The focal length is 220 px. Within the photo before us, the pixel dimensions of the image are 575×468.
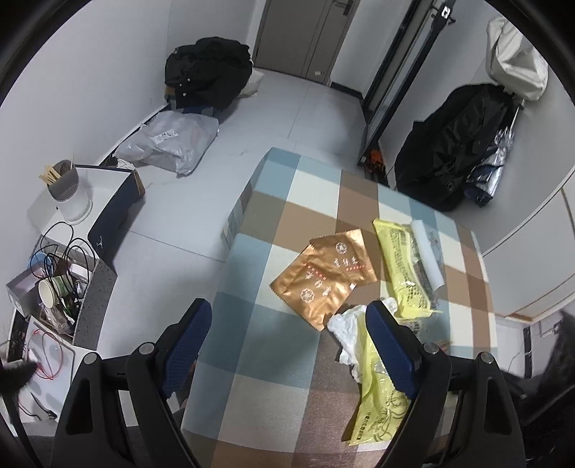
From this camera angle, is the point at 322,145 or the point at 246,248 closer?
the point at 246,248

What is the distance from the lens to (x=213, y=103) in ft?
2.689

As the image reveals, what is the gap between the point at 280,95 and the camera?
4.626 feet

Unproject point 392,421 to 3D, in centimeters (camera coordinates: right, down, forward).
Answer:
(9.7, 16.2, 13.7)

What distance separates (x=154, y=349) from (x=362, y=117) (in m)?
1.988

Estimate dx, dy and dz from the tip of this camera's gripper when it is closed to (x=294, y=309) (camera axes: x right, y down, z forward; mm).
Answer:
(7, 21, 59)

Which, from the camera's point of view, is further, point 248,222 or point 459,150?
point 459,150

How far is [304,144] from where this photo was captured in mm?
1084

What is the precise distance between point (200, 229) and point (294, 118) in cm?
97.4

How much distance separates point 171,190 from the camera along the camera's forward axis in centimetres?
73.2

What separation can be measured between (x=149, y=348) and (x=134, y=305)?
0.598m

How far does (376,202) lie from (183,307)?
540 mm

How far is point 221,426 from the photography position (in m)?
0.123

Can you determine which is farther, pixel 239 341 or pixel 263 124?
pixel 263 124

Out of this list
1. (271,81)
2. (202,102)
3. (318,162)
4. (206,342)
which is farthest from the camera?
(271,81)

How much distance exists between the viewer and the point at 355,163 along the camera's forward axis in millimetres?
1110

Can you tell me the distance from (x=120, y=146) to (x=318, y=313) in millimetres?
897

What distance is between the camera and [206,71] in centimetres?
68.4

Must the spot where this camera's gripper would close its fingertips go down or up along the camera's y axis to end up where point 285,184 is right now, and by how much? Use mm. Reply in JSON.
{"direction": "up", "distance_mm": 110}

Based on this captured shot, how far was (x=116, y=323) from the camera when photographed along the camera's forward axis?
1.514 feet

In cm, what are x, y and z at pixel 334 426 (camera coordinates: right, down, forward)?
(4.1, 15.7, 14.1)

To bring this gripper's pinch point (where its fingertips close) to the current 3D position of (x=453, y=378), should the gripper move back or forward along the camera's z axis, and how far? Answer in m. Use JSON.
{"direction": "back", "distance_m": 0.079}

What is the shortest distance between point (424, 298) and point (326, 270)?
126mm

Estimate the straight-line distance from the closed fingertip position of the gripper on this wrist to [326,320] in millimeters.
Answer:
77

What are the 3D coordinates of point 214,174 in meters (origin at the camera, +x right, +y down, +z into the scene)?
(-0.288, -0.286, 0.821)

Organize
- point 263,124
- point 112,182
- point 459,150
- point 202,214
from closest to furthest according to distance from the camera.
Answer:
point 459,150 → point 112,182 → point 202,214 → point 263,124

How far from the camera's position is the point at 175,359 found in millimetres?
68
